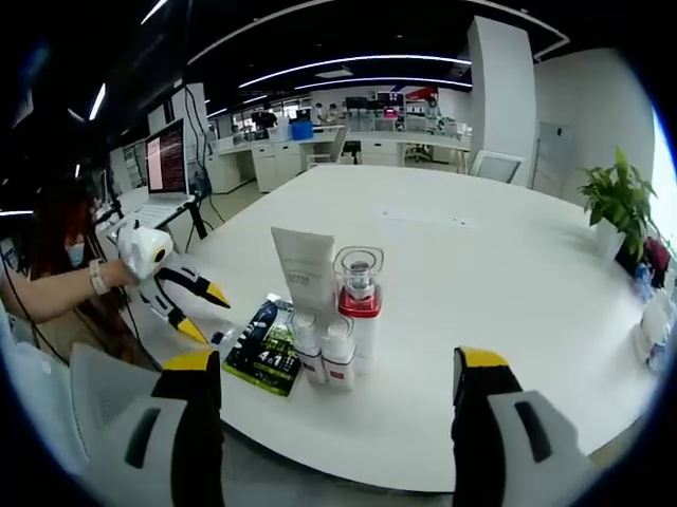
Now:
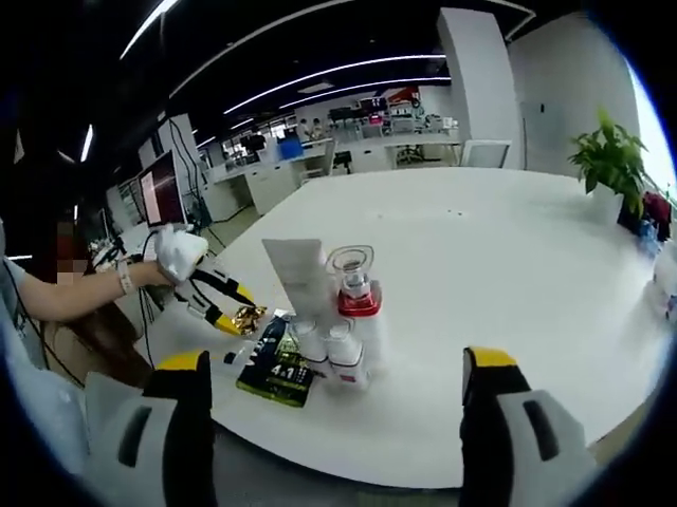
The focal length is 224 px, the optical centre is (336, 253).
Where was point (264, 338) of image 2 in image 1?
[255, 322]
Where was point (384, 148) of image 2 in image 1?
[395, 143]
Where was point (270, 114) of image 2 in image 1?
[285, 93]
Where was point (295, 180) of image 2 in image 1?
[302, 162]
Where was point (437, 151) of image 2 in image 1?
[446, 154]
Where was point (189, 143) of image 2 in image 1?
[201, 112]
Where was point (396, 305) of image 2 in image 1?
[392, 306]
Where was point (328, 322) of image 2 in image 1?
[327, 319]
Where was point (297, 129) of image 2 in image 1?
[311, 112]
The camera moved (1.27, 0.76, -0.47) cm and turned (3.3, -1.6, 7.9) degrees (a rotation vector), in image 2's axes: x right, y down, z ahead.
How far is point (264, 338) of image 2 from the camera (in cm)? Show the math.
In image 1: (255, 322)
Lens distortion: too large to triangulate
Depth by eye ≈ 32.9 cm
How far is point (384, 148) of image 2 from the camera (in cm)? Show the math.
In image 1: (395, 143)
Lens distortion: too large to triangulate
Depth by eye ≈ 215.2 cm
